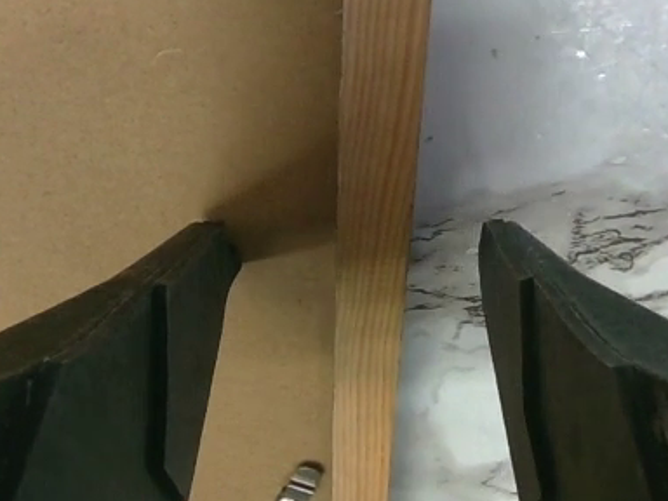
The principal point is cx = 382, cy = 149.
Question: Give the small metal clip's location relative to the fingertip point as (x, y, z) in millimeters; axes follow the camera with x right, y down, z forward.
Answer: (-17, 75, 42)

